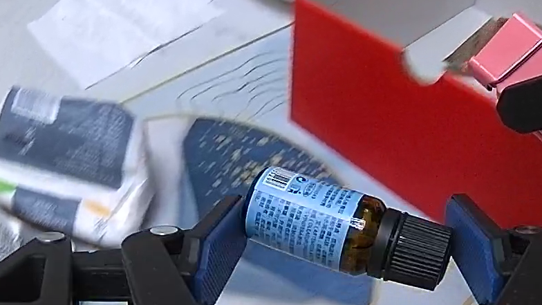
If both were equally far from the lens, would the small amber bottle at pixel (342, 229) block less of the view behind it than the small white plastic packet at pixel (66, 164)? Yes.
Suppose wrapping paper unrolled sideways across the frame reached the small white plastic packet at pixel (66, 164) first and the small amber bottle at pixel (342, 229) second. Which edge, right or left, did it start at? Left.
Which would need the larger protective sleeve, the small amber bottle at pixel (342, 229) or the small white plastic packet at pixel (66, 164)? The small white plastic packet.
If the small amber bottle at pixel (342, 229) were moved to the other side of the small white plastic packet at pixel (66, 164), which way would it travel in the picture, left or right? Left.
